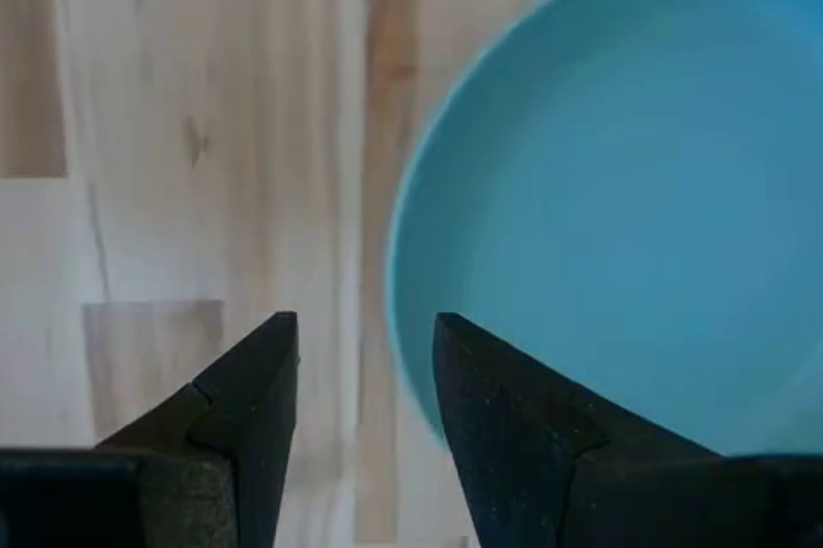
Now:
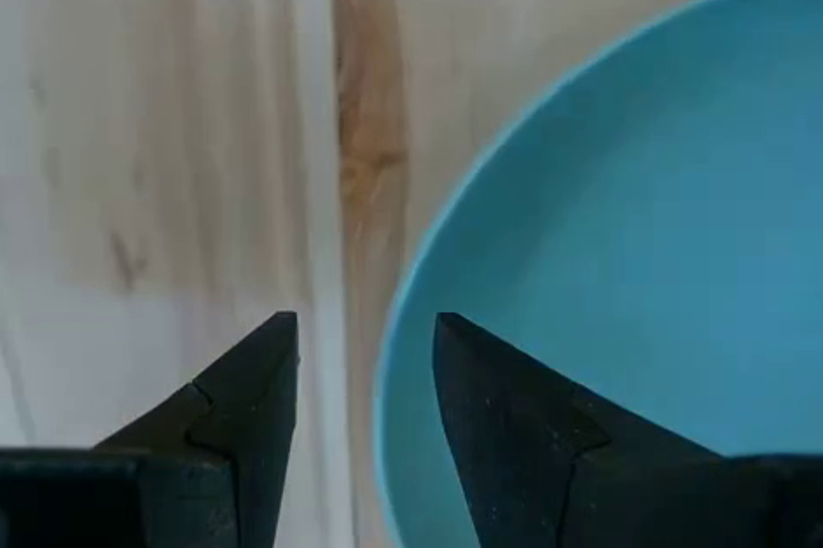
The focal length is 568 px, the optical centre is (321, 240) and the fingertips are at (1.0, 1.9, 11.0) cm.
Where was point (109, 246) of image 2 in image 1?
[183, 132]
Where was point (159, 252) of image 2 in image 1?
[223, 141]
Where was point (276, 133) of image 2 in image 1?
[319, 47]
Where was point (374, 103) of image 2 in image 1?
[394, 25]
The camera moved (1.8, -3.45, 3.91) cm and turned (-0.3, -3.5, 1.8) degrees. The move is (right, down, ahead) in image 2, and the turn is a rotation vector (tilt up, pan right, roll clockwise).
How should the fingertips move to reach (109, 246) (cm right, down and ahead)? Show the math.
Match in image 1: (183, 132)
Lens distortion: small
Corrected for the turn = (183, 132) rotated by (0.3, 3.5, -1.8) degrees = (216, 134)
Shift in y = 134 - 246 = -112 px
Pixels from centre = 134 - 240 = -106 px
Depth = (focal length * move down - pixels from centre * move ahead) / shift = (568 * (-3.45) - (-106) * 3.91) / (-112) = (-1959.6 - (-414.46)) / (-112) = -1545.14 / (-112) = 13.8 cm
Right of the camera = (x - centre x) * depth / focal length = (109 - 321) * 13.8 / 568 = -5.2 cm
Down from the camera = (y - centre y) * depth / focal length = (246 - 240) * 13.8 / 568 = 0.1 cm
From the fingertips = (right, down, depth) - fingertips = (-5.2, 0.1, 13.8) - (1.0, 1.9, 11.0) = (-6.2, -1.8, 2.8) cm
Between the fingers? no
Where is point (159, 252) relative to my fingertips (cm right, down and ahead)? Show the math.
Match in image 1: (223, 141)
Lens distortion: small
Corrected for the turn = (223, 141) rotated by (0.3, 3.5, -1.8) degrees = (255, 141)
Shift in y = 141 - 252 = -111 px
Pixels from centre = 141 - 240 = -99 px
Depth = (focal length * move down - pixels from centre * move ahead) / shift = (568 * (-3.45) - (-99) * 3.91) / (-111) = (-1959.6 - (-387.09)) / (-111) = -1572.51 / (-111) = 14.2 cm
Right of the camera = (x - centre x) * depth / focal length = (159 - 321) * 14.2 / 568 = -4.0 cm
Down from the camera = (y - centre y) * depth / focal length = (252 - 240) * 14.2 / 568 = 0.3 cm
From the fingertips = (right, down, depth) - fingertips = (-4.0, 0.3, 14.2) - (1.0, 1.9, 11.0) = (-5.0, -1.6, 3.2) cm
Between the fingers? no
